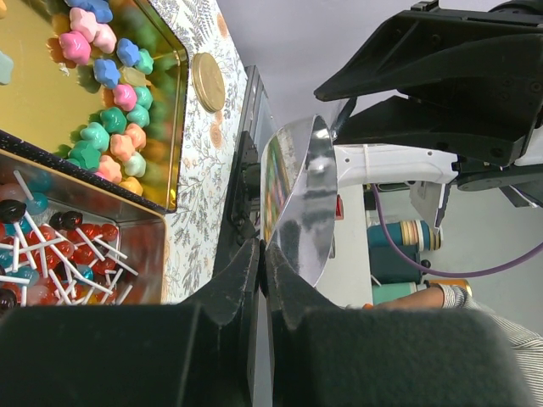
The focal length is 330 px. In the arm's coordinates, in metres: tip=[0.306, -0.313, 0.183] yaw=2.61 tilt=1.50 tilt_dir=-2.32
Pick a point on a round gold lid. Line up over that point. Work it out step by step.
Round gold lid: at (208, 80)
Going straight down, the gripper lands at: (26, 272)
Gap right in the image: about 0.163 m
Gap up in the image: about 0.321 m
Image right, in the arm's axes = (cos(yaw), sin(yaw)) = (cos(2.61), sin(2.61)) = (-0.862, 0.507)
Image up, in the arm's axes = (-sin(yaw), cos(yaw)) = (-0.507, -0.862)
Move = gap right * image right + gap up * image up = 0.163 * (-0.862, 0.507) + 0.321 * (-0.507, -0.862) = (-0.303, -0.194) m
Goal = tip + move = (0.306, -0.313) + (-0.303, -0.194) = (0.003, -0.507) m
Length of the move = sqrt((-0.303)^2 + (-0.194)^2) = 0.360 m
Lined up before the move (within 0.02 m)? 0.360 >= 0.02, so no
